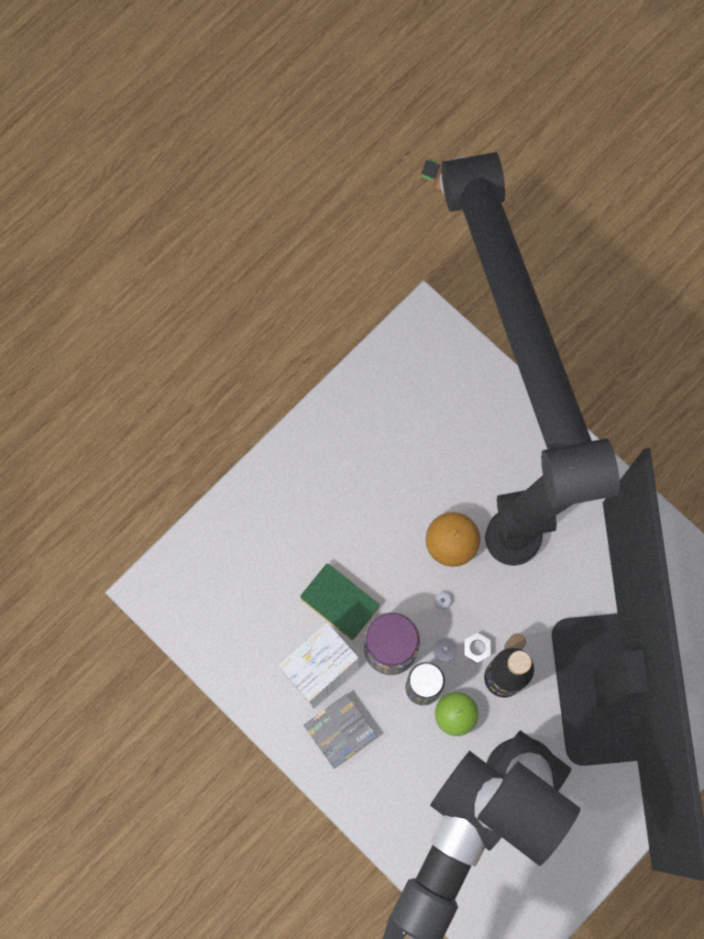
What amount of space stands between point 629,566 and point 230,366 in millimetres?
1212

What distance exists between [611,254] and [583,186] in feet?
0.529

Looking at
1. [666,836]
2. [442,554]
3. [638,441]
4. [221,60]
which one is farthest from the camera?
[221,60]

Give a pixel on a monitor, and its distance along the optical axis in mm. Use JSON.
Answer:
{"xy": [635, 679], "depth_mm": 1864}

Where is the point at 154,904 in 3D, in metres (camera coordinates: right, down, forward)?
(-0.369, 0.814, 2.663)

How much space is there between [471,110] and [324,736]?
1.517 meters

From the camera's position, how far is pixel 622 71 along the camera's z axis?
305.1cm

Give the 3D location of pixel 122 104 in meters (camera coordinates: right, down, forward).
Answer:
(-0.491, -0.781, 3.045)

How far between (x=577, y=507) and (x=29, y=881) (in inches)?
50.50

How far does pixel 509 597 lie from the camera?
2.172m

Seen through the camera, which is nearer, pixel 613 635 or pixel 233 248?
pixel 613 635

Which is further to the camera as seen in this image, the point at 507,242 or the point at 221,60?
the point at 221,60

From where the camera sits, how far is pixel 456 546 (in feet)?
6.943

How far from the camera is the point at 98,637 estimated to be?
2780 mm

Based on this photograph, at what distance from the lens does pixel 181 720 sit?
274.1cm

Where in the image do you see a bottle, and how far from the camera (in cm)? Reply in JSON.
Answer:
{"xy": [509, 672], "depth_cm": 195.4}

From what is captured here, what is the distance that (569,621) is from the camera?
215.3 centimetres

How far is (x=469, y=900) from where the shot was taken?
2070 millimetres

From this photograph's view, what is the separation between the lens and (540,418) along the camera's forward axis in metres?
1.599
